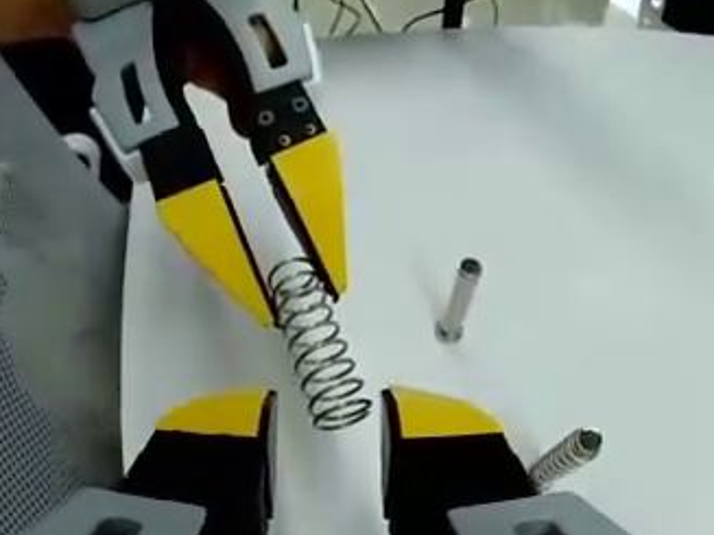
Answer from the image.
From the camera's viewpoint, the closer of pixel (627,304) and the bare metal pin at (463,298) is the bare metal pin at (463,298).
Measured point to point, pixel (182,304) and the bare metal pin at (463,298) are 16.2 centimeters apart.
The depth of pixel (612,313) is 27.0 centimeters.
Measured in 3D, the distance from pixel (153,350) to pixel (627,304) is 29.7 centimeters.
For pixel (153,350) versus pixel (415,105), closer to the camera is pixel (153,350).
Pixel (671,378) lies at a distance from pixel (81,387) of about 35.3 centimeters.
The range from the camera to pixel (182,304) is 26.6 centimeters.
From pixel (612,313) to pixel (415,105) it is 27.0 centimeters.
